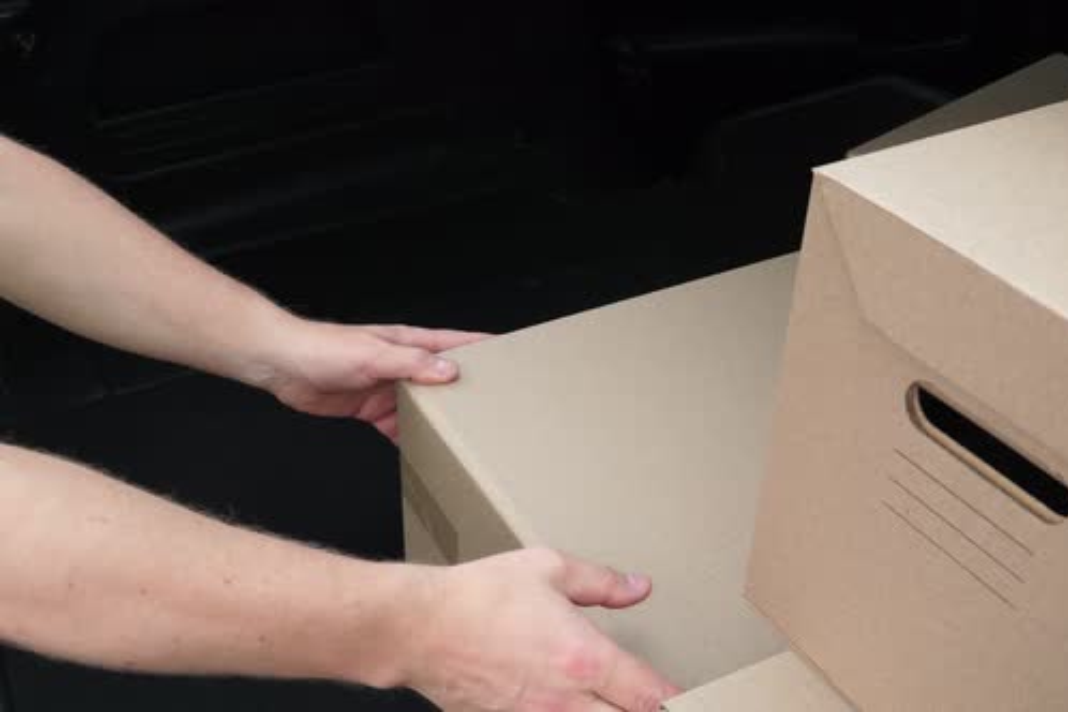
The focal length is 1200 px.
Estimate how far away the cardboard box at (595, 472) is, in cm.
67.2
